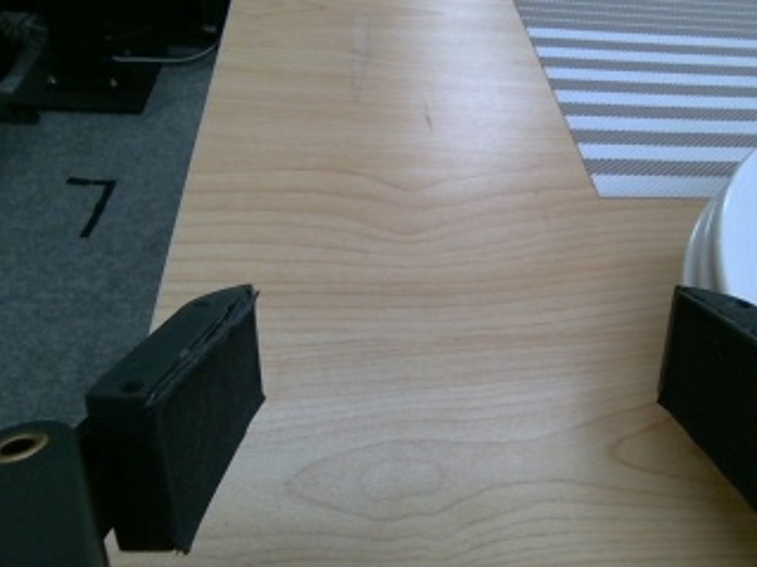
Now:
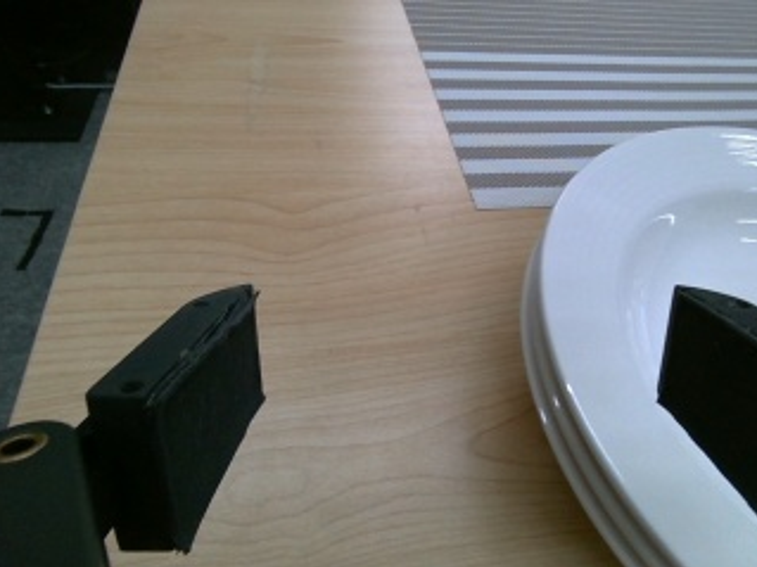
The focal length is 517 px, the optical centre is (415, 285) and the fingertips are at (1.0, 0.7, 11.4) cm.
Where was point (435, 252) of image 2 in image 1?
[558, 240]
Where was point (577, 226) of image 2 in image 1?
[751, 217]
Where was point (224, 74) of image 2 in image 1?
[326, 43]
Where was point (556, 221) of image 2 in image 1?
[729, 211]
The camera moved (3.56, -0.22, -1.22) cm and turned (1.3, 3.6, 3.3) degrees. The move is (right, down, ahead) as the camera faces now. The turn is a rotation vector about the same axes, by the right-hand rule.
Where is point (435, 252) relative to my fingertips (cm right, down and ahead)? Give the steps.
In image 1: (558, 240)
Lens distortion: small
Without the rotation = (558, 240) rotated by (-1.3, -3.6, -3.3) degrees = (521, 245)
Shift in x = 521 - 435 = 86 px
Pixels from centre = 521 - 415 = 106 px
Depth = (focal length * move right - pixels from centre * move ahead) / shift = (517 * 3.56 - 106 * (-1.22)) / 86 = (1840.52 - (-129.32)) / 86 = 1969.84 / 86 = 22.9 cm
Right of the camera = (x - centre x) * depth / focal length = (435 - 415) * 22.9 / 517 = 0.9 cm
Down from the camera = (y - centre y) * depth / focal length = (252 - 285) * 22.9 / 517 = -1.5 cm
From the fingertips = (right, down, depth) - fingertips = (0.9, -1.5, 22.9) - (1.0, 0.7, 11.4) = (-0.1, -2.2, 11.5) cm
Is that point where the fingertips would close? no
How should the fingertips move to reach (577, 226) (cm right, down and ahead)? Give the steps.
In image 1: (751, 217)
Lens distortion: small
Without the rotation = (751, 217) rotated by (-1.3, -3.6, -3.3) degrees = (702, 214)
Shift in x = 702 - 577 = 125 px
Pixels from centre = 702 - 415 = 287 px
Depth = (focal length * move right - pixels from centre * move ahead) / shift = (517 * 3.56 - 287 * (-1.22)) / 125 = (1840.52 - (-350.14)) / 125 = 2190.66 / 125 = 17.5 cm
Right of the camera = (x - centre x) * depth / focal length = (577 - 415) * 17.5 / 517 = 5.5 cm
Down from the camera = (y - centre y) * depth / focal length = (226 - 285) * 17.5 / 517 = -2.0 cm
From the fingertips = (right, down, depth) - fingertips = (5.5, -2.0, 17.5) - (1.0, 0.7, 11.4) = (4.5, -2.7, 6.1) cm
Is that point where the fingertips would close? no
